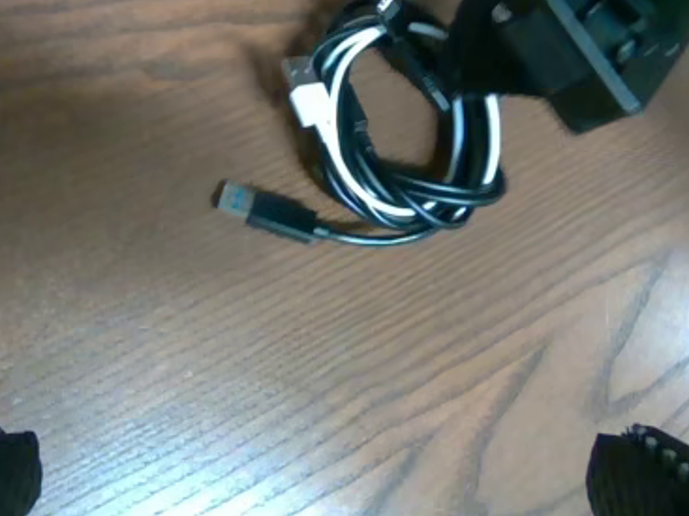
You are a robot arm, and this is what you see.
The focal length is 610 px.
(1) How much farther into the scene does the spot at pixel (x=607, y=306) lie than the spot at pixel (x=250, y=21)? Answer in a sentence.
Solution: The extra depth of the spot at pixel (x=607, y=306) over the spot at pixel (x=250, y=21) is 74 millimeters.
(2) How much farther into the scene does the spot at pixel (x=532, y=424) lie than the spot at pixel (x=648, y=490)? Answer in a sentence.
Solution: The extra depth of the spot at pixel (x=532, y=424) over the spot at pixel (x=648, y=490) is 219 millimeters.
(3) How much farther into the scene does the spot at pixel (x=624, y=353) lie than the spot at pixel (x=169, y=289)? Answer in a sentence.
Solution: The extra depth of the spot at pixel (x=624, y=353) over the spot at pixel (x=169, y=289) is 104 millimeters.
(4) Guess how far the spot at pixel (x=258, y=485) is from the lens. Answer in a sentence.
Solution: The distance between the lens and the spot at pixel (x=258, y=485) is 235 millimeters.
